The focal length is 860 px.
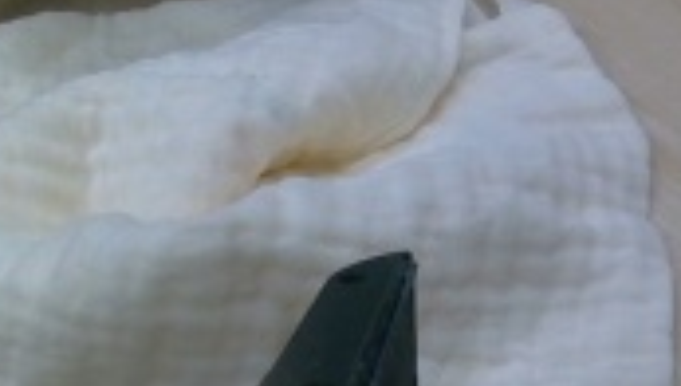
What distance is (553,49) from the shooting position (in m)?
0.21

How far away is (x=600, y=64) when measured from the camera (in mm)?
212

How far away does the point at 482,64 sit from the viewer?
22.0cm

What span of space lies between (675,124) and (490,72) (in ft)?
0.16

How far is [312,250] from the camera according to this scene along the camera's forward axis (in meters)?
0.17

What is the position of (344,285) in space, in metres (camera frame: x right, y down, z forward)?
(0.001, 0.010, 0.094)

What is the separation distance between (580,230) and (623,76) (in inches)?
2.12

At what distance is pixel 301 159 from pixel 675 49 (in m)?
0.10

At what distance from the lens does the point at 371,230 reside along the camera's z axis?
172 mm

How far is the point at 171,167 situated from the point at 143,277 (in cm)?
3.1

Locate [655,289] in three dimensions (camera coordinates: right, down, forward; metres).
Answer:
(0.062, 0.019, 0.162)

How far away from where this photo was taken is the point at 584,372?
0.16 m

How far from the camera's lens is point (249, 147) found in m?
0.19

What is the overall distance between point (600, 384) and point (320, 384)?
0.317ft

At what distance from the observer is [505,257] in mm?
170

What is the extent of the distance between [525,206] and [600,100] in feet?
0.14

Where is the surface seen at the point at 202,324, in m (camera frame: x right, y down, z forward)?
(-0.025, 0.025, 0.165)

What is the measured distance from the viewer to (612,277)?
166 millimetres
